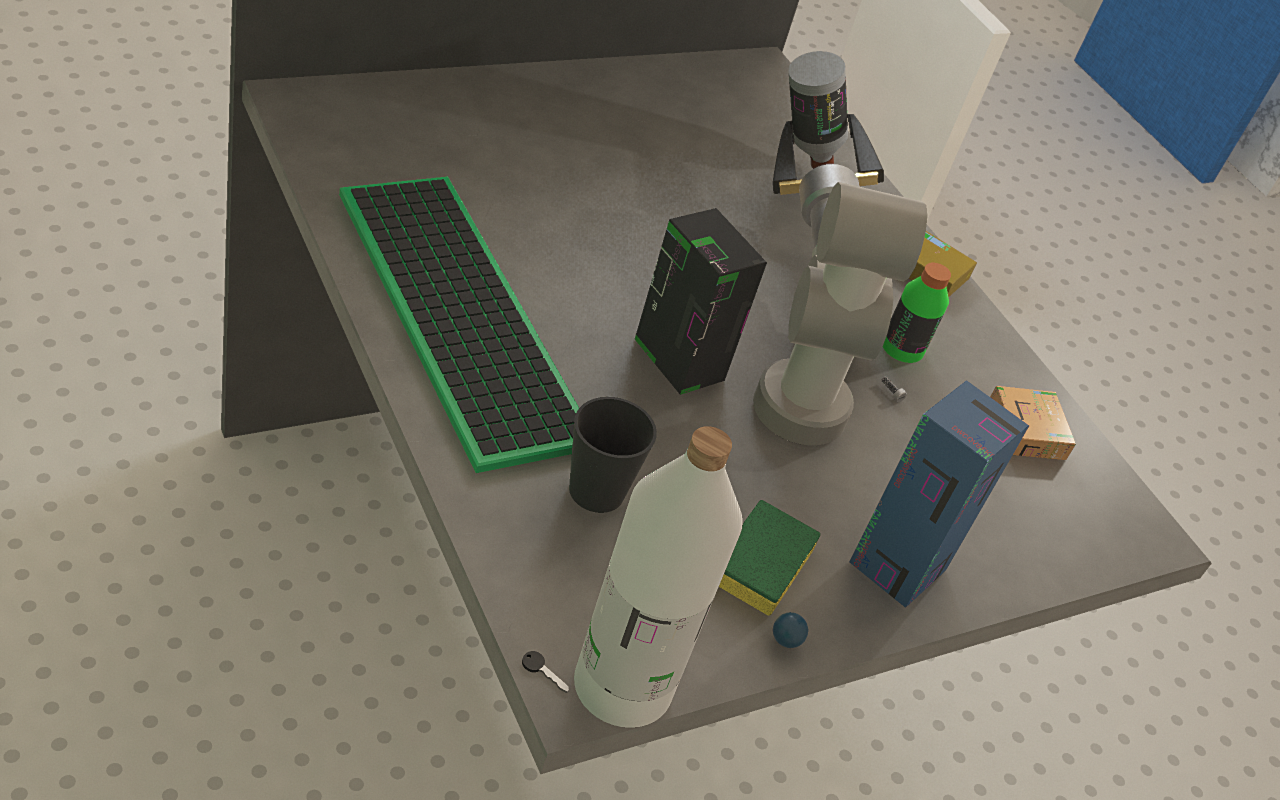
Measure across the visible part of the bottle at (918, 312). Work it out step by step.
Actual span ≈ 12.2 cm
Opposite edges: (896, 359), (941, 265)
Span in the image = sqrt((941 - 896)^2 + (359 - 265)^2) = 104 px
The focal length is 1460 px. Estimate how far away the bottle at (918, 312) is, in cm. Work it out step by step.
Depth = focal length * actual span / span in the image = 1460 * 12.2 / 104 = 171.3 cm
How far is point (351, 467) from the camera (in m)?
2.218
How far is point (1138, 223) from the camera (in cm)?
319.0
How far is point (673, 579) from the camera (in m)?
1.103
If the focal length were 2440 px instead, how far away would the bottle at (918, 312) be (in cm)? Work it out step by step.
Depth = focal length * actual span / span in the image = 2440 * 12.2 / 104 = 286.2 cm
